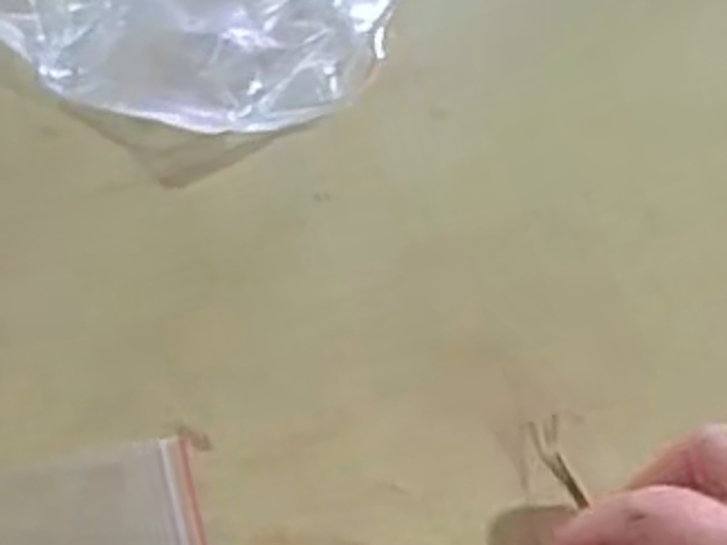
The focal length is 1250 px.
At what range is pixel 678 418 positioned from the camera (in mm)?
414

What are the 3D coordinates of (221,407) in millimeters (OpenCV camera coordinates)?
(-46, 44, 405)

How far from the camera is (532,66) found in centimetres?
51.9

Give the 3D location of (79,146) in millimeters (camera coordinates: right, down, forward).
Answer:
(-108, -48, 465)

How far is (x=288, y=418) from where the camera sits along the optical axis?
40.5 cm

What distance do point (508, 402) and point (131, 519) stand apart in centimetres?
12.8

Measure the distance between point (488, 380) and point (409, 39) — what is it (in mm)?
164

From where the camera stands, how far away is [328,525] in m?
0.386

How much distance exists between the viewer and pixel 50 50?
1.572 ft

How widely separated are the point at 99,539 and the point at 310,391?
84mm

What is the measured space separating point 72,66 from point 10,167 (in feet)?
0.166

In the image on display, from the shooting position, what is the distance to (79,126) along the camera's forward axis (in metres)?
0.470

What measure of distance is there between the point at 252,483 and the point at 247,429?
0.019 m

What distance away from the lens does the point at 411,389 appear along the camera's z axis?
1.368 feet

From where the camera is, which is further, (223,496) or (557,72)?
(557,72)

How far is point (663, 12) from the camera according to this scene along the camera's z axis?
54.3 centimetres

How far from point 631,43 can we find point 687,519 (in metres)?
0.257

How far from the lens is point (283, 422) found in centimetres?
40.4

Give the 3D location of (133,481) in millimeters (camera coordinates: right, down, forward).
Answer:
(-71, 64, 385)
